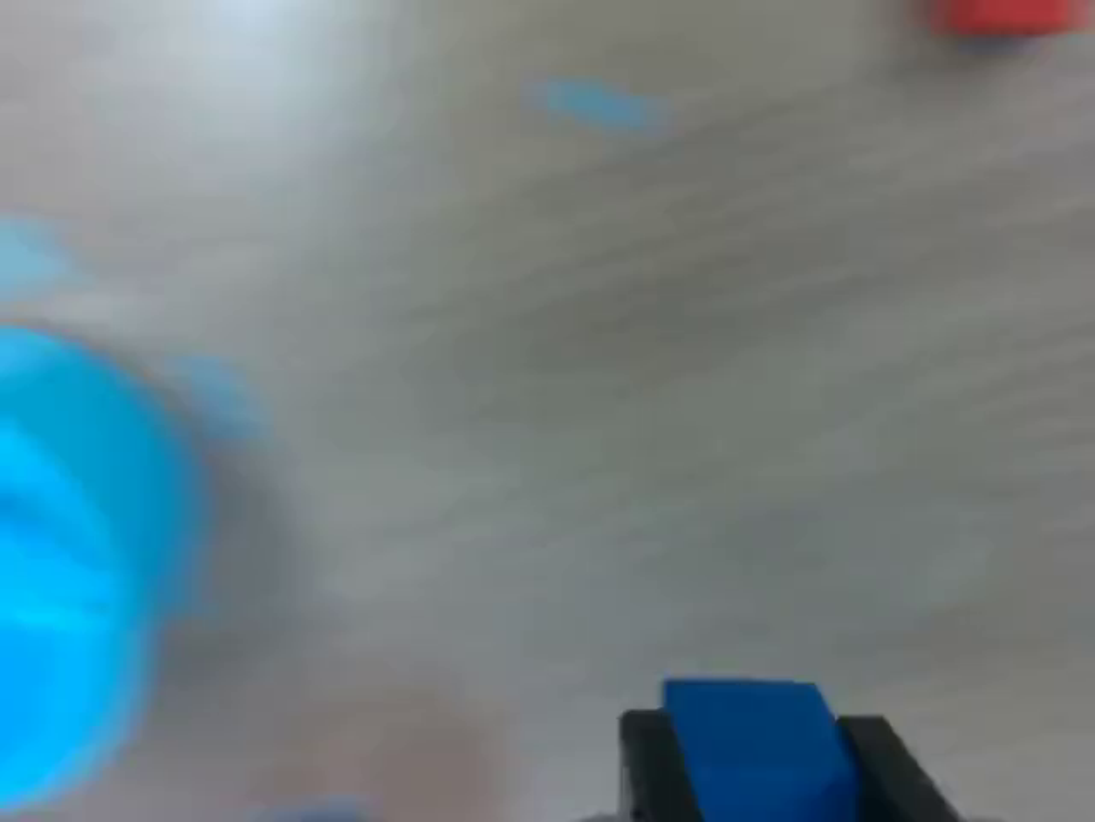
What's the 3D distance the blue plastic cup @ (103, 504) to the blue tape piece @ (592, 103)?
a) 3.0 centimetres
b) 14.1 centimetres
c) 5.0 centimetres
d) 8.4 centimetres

b

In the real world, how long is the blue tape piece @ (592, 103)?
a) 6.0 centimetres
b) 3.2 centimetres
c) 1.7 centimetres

b

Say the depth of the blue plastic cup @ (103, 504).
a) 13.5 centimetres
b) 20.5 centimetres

b

